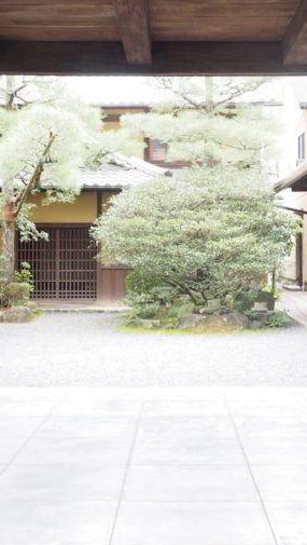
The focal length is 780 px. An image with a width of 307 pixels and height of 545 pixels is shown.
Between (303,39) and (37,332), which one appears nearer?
(303,39)

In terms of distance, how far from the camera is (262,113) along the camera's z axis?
53.0ft

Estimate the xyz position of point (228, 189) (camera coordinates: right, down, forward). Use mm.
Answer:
(1364, -1506, 13933)

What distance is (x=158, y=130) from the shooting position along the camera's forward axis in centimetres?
1543

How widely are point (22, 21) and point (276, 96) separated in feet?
67.3

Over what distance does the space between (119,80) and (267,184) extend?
15.9 metres

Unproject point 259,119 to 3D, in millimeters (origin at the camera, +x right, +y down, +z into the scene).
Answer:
(2211, -3209, 16011)

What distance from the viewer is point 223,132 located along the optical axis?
1529 centimetres

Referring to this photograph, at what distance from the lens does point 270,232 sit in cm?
1389

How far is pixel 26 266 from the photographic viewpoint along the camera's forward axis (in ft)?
58.5

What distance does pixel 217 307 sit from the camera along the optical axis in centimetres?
1424

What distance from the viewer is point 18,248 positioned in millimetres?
19018

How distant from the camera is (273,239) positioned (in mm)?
13783

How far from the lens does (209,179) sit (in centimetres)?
1414

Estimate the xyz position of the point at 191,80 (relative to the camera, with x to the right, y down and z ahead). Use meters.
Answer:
(0.79, -4.05, 16.10)

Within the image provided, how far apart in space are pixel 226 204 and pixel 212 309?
1912mm

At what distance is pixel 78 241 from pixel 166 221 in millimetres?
5806

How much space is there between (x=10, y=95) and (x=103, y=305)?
5.48 meters

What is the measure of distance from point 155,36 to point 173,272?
8.54 metres
